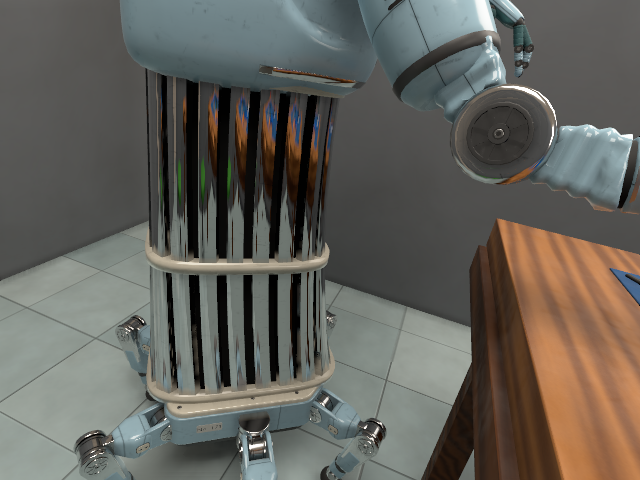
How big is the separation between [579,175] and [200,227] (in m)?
0.517

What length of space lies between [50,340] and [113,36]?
1.276 metres

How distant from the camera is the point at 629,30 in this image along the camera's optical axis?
3.851 ft

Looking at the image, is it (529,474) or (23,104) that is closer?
(529,474)

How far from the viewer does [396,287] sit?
175.7cm

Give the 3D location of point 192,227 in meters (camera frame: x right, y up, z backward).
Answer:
(-0.214, 0.021, -0.628)

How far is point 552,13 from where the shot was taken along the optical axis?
4.012 feet

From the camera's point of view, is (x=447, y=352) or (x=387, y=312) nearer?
(x=447, y=352)

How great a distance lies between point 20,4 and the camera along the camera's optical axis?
49.99 inches

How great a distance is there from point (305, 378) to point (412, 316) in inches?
37.94

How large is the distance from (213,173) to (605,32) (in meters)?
1.359

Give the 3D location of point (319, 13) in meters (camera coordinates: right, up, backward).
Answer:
(-0.001, 0.310, -0.512)

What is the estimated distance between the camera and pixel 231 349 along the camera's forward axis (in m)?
0.750

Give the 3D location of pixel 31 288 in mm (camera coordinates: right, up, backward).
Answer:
(-1123, -189, -1456)

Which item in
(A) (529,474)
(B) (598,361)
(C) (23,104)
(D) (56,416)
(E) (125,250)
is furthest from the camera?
(E) (125,250)

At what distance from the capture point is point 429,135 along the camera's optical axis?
1.478m

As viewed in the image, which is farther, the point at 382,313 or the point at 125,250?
the point at 125,250

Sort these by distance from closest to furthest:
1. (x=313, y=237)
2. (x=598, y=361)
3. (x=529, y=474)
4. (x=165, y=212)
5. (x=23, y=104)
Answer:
1. (x=529, y=474)
2. (x=598, y=361)
3. (x=165, y=212)
4. (x=313, y=237)
5. (x=23, y=104)

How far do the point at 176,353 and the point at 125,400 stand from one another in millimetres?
513

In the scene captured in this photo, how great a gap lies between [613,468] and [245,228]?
0.557 m

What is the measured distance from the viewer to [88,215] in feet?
5.784

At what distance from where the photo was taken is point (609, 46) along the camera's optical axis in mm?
1203

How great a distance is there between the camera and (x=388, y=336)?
5.069ft
